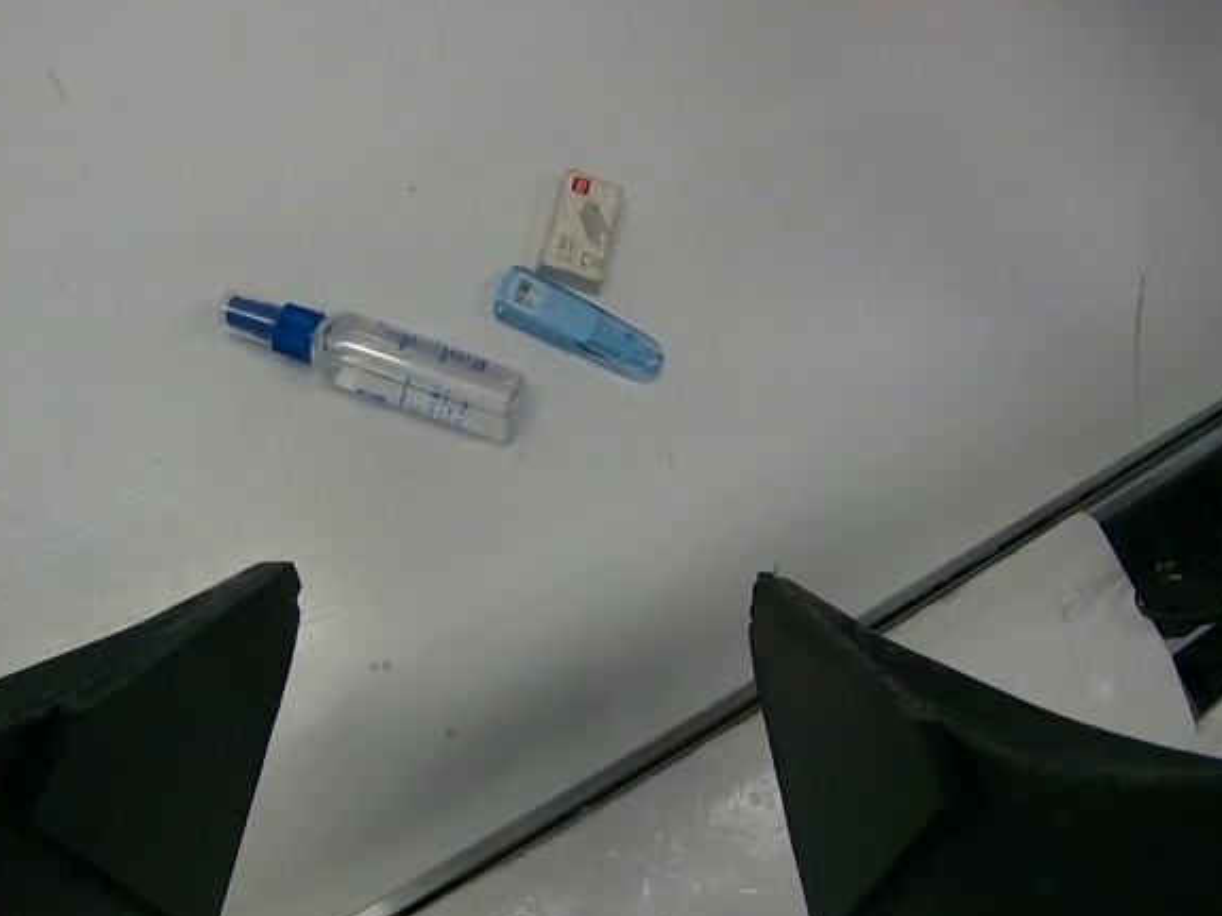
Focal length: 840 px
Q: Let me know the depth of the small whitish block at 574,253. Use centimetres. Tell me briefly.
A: It's about 39.1 centimetres away.
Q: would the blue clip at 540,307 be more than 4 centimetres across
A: Nope.
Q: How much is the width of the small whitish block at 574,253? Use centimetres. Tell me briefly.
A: My estimate is 2.9 centimetres.
